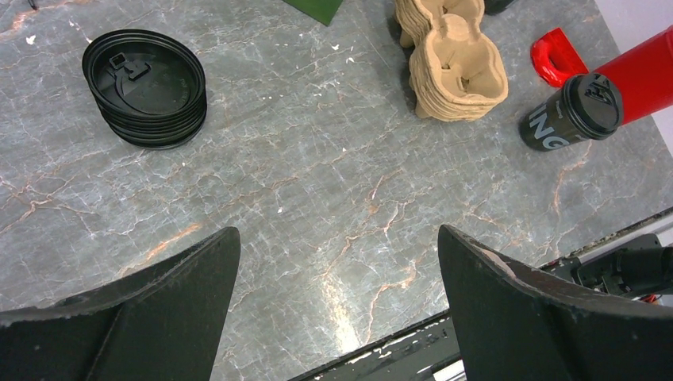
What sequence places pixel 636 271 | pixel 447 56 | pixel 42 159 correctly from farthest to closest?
pixel 636 271
pixel 447 56
pixel 42 159

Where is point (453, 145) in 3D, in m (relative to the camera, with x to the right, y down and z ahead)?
(0.151, -0.062, 0.465)

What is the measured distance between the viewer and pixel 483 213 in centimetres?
45.3

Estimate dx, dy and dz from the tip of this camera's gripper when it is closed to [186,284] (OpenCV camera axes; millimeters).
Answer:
(-42, 8, -52)

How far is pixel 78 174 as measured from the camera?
313mm

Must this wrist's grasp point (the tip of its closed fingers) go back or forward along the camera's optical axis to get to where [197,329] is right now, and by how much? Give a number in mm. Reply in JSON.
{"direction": "back", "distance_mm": 45}

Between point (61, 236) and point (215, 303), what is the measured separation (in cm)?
26.7

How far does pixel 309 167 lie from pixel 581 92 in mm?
346

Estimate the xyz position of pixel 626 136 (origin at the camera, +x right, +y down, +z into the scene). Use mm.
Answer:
(504, -97, 601)

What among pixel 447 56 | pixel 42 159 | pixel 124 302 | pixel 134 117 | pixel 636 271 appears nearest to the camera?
pixel 124 302

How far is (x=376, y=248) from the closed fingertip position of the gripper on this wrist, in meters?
0.249

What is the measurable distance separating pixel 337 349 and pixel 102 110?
1.009ft

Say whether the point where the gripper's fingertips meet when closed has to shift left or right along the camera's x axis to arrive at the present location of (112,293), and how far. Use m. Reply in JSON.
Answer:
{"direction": "left", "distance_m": 0.052}

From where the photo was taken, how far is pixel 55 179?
306 mm

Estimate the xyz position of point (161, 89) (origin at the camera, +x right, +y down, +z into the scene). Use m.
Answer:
(-0.162, -0.092, 0.306)

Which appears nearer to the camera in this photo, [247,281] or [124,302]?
[124,302]

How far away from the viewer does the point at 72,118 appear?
12.70 inches

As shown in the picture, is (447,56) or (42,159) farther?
(447,56)

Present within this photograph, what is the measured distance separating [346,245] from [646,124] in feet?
2.112

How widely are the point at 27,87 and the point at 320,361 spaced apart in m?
0.381

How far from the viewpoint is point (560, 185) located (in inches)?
20.27

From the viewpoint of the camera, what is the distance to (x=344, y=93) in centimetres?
43.0

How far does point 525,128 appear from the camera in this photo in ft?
1.643

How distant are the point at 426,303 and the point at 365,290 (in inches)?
3.02

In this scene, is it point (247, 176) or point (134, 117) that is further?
point (247, 176)

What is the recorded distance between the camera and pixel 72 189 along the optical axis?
1.009 feet

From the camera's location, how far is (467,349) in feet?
0.378
